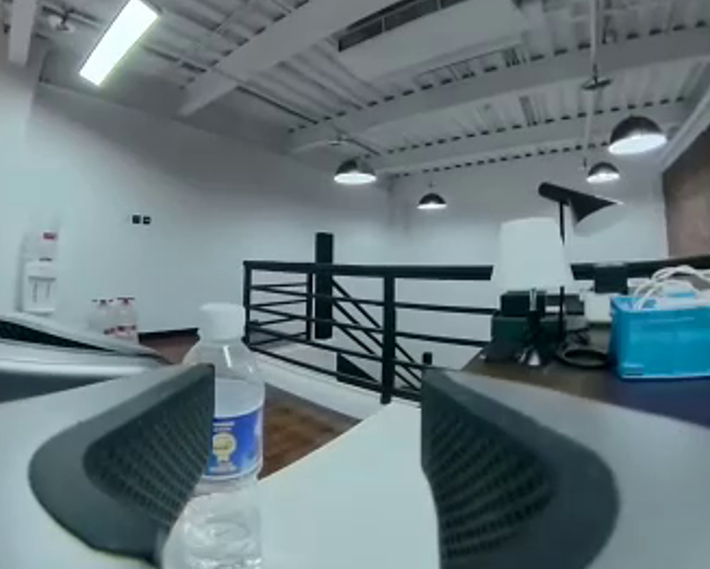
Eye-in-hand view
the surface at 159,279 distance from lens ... 319.5cm.
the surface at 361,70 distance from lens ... 234.1cm.
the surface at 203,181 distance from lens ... 345.5cm.
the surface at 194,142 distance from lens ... 328.2cm.
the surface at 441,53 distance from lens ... 205.3cm.
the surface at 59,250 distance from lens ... 235.2cm.
